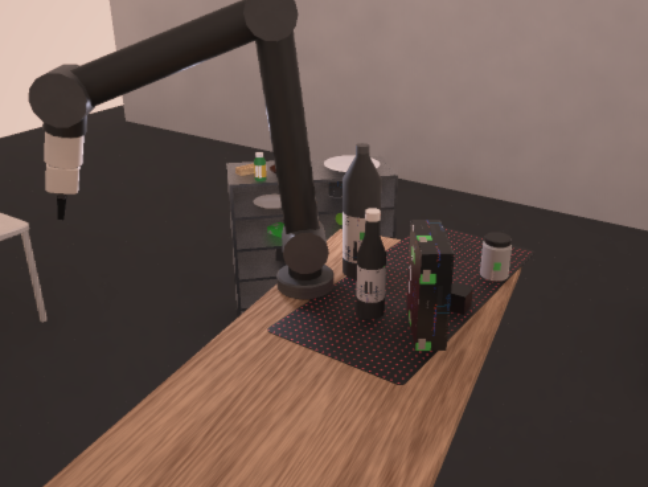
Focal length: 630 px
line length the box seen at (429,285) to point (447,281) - 0.1 feet
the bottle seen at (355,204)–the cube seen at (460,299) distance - 1.0 feet
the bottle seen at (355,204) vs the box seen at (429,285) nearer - the box
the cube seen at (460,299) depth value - 4.3 feet
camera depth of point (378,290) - 4.2 feet
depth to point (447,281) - 3.8 feet
